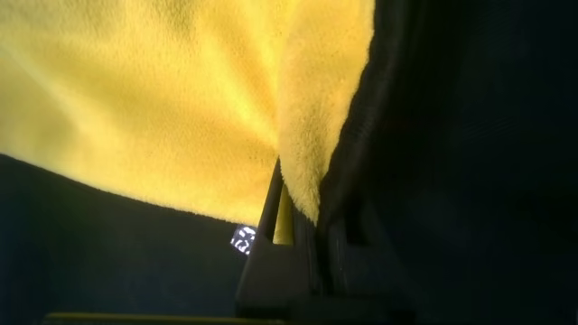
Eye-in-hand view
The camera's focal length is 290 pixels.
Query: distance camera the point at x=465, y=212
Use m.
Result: 0.129
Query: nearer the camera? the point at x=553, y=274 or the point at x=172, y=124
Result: point at x=553, y=274
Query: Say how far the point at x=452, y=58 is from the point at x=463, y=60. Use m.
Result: 0.004
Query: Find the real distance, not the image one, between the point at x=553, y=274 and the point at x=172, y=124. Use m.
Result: 0.195
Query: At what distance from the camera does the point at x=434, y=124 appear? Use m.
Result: 0.128
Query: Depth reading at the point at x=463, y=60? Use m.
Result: 0.122
